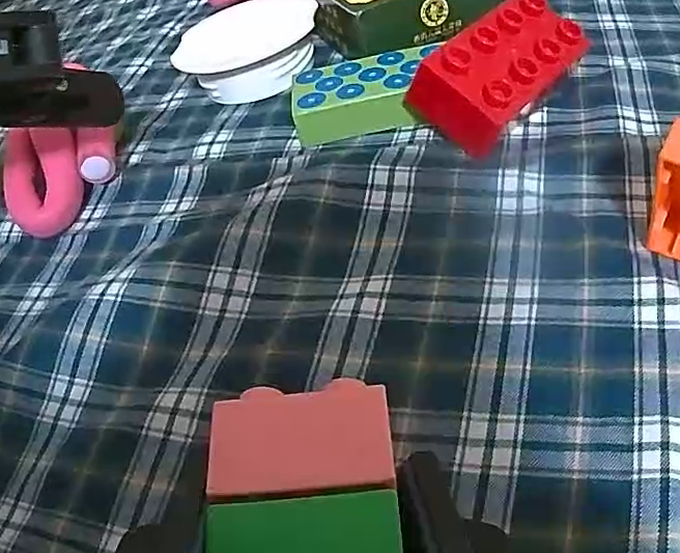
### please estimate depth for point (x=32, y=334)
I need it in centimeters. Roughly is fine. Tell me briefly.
Relative to the camera, point (x=32, y=334) sits at a depth of 18 centimeters.

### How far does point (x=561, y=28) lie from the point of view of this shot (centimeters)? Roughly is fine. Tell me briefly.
Point (x=561, y=28) has a depth from the camera of 19 centimeters.

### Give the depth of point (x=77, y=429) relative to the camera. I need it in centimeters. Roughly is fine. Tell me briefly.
Point (x=77, y=429) lies at roughly 16 centimeters from the camera.

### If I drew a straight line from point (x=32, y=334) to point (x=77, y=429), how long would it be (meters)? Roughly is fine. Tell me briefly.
The segment joining point (x=32, y=334) and point (x=77, y=429) has a length of 0.04 meters.

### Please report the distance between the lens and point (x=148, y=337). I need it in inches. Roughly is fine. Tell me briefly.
Looking through the camera, point (x=148, y=337) is about 7 inches away.

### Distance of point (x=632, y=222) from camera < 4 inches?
nope

